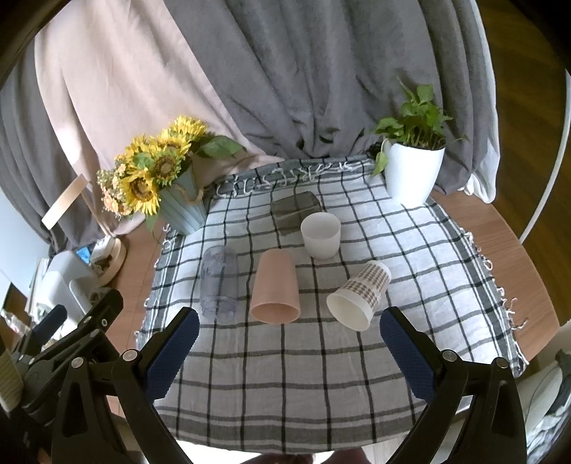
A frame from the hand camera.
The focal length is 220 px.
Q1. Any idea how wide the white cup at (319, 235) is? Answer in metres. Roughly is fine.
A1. roughly 0.06 m

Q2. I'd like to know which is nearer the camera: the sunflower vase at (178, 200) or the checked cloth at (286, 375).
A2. The checked cloth is closer to the camera.

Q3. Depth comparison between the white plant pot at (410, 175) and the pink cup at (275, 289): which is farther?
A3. The white plant pot is the more distant one.

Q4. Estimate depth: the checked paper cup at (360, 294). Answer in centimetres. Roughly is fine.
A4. 27 cm.

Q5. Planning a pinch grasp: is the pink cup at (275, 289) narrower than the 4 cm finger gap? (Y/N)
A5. N

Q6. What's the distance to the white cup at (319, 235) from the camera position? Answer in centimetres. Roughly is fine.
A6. 36 cm.

